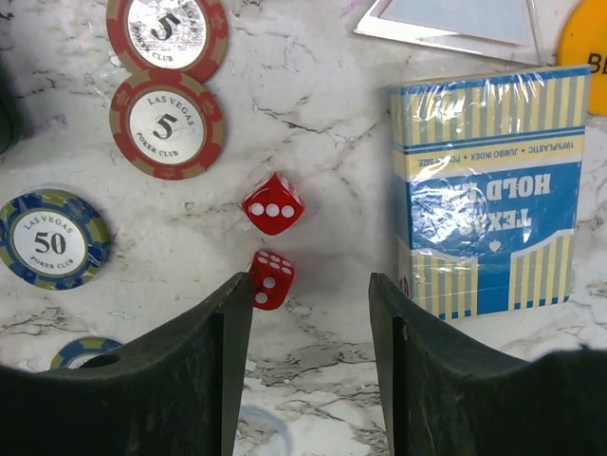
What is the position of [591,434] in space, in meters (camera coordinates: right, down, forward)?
(0.022, 0.016, 0.030)

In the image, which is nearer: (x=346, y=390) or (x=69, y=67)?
(x=69, y=67)

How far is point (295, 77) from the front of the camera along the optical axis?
0.150 meters

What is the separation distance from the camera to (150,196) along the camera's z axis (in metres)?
0.163

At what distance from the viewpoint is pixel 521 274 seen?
154mm

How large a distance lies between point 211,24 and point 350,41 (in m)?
0.049

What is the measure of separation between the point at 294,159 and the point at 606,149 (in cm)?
12.8

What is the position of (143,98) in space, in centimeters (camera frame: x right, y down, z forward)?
(-5.6, -4.5, 14.7)

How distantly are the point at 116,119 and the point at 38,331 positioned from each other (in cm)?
10.0

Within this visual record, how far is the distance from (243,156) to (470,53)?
0.303 ft

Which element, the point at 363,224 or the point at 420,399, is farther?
the point at 363,224

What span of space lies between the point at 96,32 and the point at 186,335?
0.376 feet

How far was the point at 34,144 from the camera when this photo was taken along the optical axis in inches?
6.14

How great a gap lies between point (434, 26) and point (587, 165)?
0.285 ft

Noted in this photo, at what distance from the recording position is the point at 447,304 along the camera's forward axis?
0.157 m

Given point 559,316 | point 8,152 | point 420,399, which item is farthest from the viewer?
point 559,316

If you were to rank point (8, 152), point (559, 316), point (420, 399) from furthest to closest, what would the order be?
point (559, 316) > point (8, 152) > point (420, 399)

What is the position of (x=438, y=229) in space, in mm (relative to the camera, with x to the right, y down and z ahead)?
(49, 1, 147)

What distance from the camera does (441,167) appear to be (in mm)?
140

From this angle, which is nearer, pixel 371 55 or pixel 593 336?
pixel 371 55

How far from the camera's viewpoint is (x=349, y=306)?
181mm

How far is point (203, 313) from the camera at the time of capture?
0.104 metres

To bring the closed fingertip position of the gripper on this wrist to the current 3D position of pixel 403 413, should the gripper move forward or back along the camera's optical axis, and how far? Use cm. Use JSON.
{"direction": "back", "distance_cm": 6.6}

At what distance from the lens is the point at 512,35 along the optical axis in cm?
14.1

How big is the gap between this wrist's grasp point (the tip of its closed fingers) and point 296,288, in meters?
0.030

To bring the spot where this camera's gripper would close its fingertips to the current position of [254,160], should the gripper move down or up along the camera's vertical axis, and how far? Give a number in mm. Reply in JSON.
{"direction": "up", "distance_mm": 46}

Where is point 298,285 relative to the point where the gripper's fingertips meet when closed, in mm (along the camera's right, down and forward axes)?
(-6, 5, 28)
